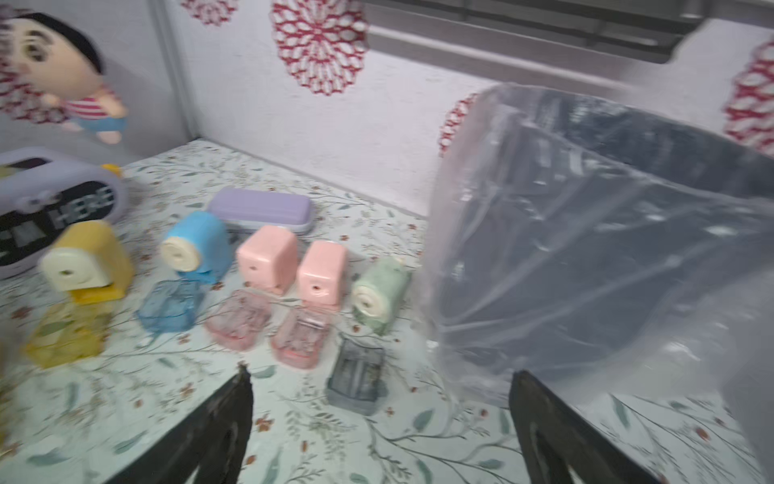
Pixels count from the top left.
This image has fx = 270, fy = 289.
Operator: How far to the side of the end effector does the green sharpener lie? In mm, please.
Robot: Left by 7 mm
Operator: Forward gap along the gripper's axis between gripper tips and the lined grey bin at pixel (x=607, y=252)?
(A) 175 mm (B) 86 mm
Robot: B
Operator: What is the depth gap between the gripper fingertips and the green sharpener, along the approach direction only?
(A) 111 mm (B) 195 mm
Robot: B
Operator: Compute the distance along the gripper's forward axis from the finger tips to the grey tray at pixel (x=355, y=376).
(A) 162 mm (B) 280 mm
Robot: A
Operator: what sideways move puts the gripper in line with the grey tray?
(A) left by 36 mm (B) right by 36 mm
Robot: A
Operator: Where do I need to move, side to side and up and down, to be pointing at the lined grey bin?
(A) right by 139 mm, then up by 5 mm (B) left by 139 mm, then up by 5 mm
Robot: A
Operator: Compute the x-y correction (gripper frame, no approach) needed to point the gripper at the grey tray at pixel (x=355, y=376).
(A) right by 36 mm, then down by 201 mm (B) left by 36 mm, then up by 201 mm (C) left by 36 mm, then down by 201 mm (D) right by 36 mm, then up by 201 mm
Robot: C
